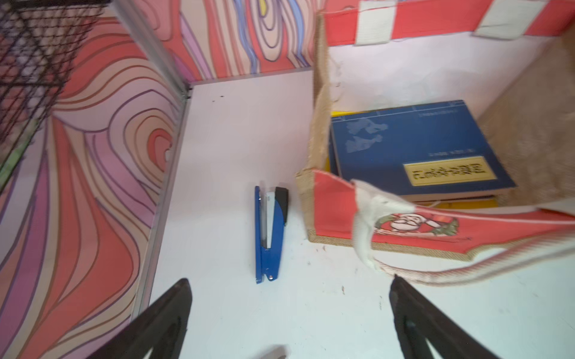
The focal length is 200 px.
I'm curious how wide the blue stapler located at (272, 207) is. Use a full sentence. Answer: Side to side, the width of the blue stapler located at (272, 207) is about 4.6 centimeters.
Along its longest axis, how long is the navy softcover book located at (418, 150)? Use a full sentence. Answer: Judging from the image, the navy softcover book located at (418, 150) is about 19.1 centimeters long.
From the navy softcover book located at (418, 150), how far is the blue stapler located at (272, 207)? Use a full sentence. Answer: The vector from the navy softcover book located at (418, 150) to the blue stapler located at (272, 207) has a length of 23.4 centimeters.
Find the depth of the blue stapler located at (272, 207). Use a full sentence. Answer: The range from the camera to the blue stapler located at (272, 207) is 35.8 centimeters.
